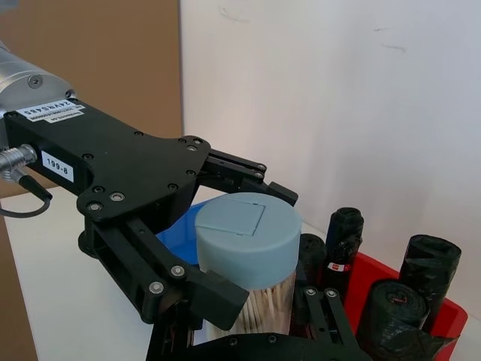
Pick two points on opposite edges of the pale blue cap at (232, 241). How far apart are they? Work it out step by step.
Actual size ≈ 4.3 cm
Edge pixels: (197, 241), (298, 241)
Size in pixels = 298 - 197 = 101 px
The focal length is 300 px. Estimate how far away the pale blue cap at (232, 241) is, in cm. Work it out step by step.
Distance = focal length * actual size / size in pixels = 300 * 4.3 / 101 = 12.8 cm
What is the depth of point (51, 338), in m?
0.372
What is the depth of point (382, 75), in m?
0.443
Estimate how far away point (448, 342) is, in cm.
22.2
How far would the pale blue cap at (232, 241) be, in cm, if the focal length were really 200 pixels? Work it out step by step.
Distance = focal length * actual size / size in pixels = 200 * 4.3 / 101 = 8.5 cm
